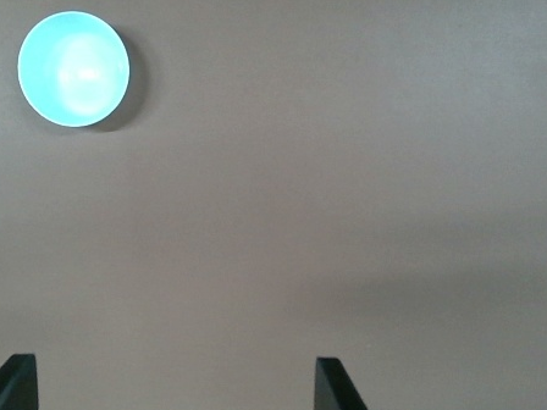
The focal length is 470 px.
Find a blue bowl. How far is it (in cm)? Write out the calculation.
Location: (75, 62)
Edges: (73, 11), (73, 126)
Apparent size = 126 - 11 = 115 px
Actual size ≈ 12.1 cm
Distance from the camera = focal length * actual size / apparent size = 470 * 12.1 / 115 = 49.5 cm
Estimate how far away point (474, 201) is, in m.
0.544
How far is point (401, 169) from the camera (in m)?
0.542
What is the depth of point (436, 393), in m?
0.573
